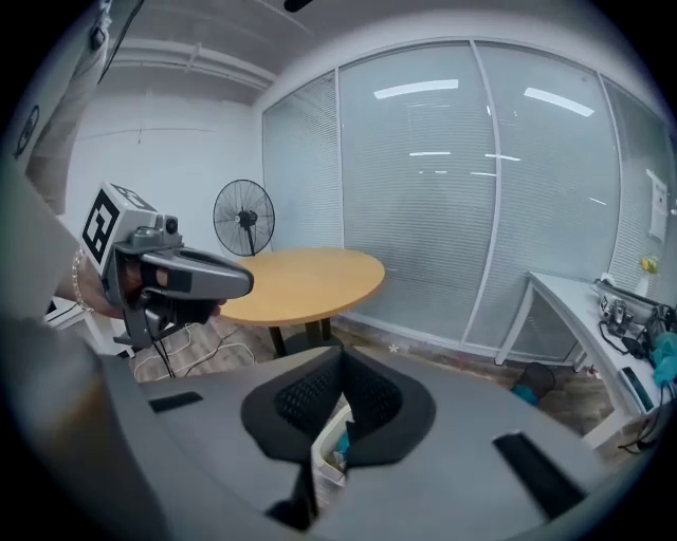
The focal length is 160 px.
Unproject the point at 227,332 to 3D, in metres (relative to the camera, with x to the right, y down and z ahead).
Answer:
(-1.077, 0.606, 1.287)

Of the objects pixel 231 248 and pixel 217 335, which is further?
pixel 231 248

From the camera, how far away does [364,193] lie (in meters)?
1.13

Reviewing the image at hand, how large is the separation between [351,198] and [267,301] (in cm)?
99.9

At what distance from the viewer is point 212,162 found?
4.057ft

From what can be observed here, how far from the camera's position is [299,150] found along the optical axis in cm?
127.3

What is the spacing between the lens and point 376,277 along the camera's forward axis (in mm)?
713

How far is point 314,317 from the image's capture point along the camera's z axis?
1.545 feet

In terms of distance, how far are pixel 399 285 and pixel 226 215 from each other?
1.73m

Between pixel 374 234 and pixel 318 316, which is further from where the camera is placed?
pixel 374 234

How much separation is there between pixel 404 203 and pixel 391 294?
27.96 inches

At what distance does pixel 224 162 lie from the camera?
1.34 meters

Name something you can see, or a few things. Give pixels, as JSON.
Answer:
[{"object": "bin", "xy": [328, 443]}]

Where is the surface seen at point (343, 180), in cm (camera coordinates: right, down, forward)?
(1.8, -70.4, 117.2)

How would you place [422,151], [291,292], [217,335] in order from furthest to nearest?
[217,335] > [422,151] > [291,292]

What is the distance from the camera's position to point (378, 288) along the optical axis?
0.65 metres

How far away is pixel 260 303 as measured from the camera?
52.6 centimetres

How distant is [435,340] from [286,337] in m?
1.27
